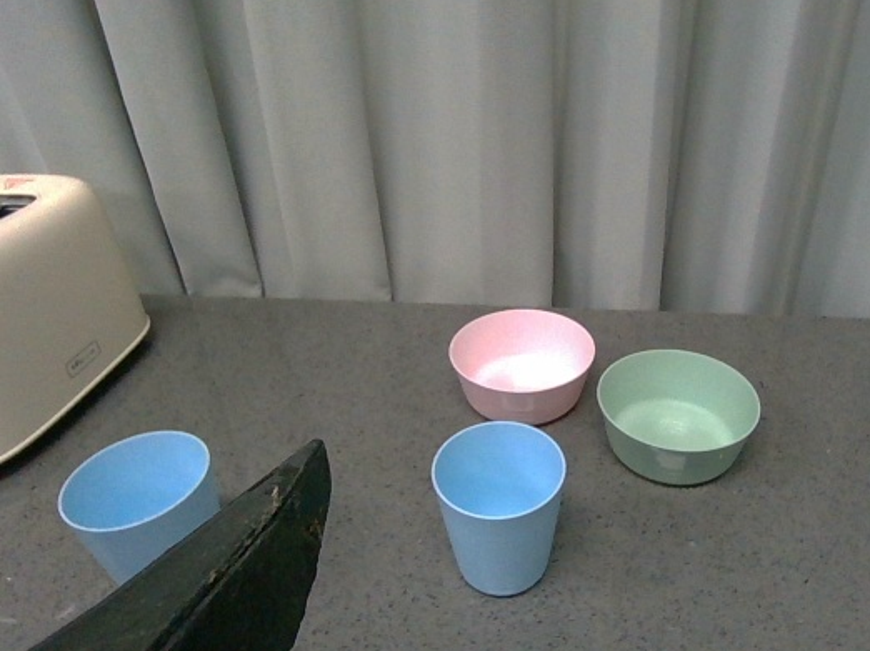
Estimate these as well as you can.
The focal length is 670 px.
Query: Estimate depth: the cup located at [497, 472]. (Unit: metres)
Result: That's 0.427 metres.
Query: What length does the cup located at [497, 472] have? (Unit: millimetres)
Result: Maybe 102 millimetres.
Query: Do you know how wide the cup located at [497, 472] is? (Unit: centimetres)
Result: That'd be about 6.5 centimetres.
